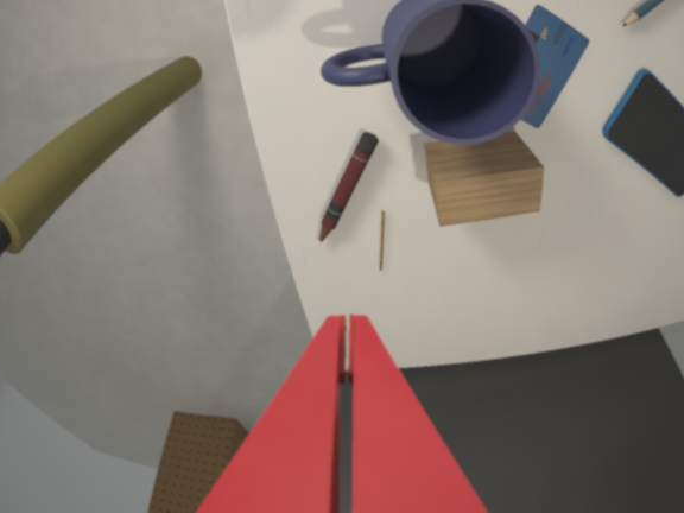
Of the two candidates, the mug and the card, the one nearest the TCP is the mug.
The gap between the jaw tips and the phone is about 334 millimeters.
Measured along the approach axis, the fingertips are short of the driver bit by 200 millimeters.
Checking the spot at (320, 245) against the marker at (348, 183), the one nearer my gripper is the marker at (348, 183).
